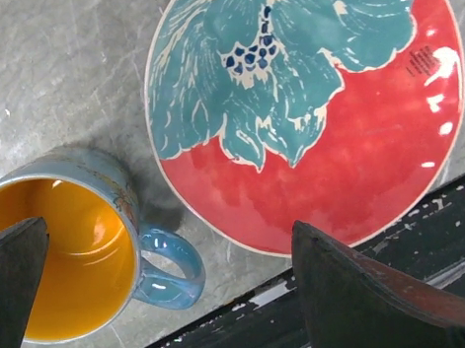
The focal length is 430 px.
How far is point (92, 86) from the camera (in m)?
0.295
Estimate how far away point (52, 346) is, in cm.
32.7
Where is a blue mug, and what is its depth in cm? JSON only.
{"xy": [88, 257], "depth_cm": 29.3}
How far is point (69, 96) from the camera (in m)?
0.294
